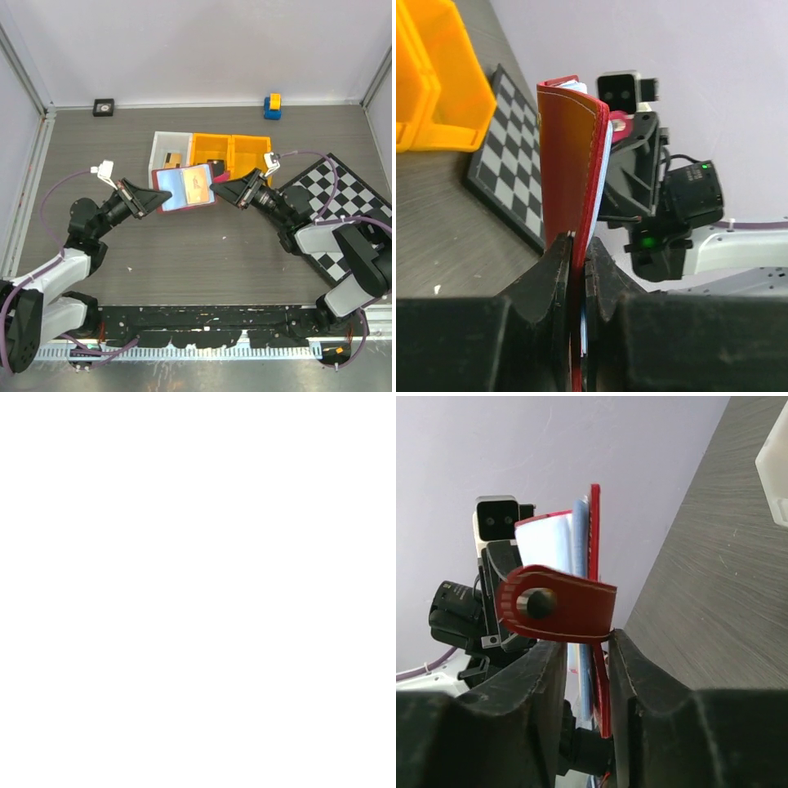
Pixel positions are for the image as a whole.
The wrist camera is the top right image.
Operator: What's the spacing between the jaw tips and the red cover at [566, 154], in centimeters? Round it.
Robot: 4 centimeters
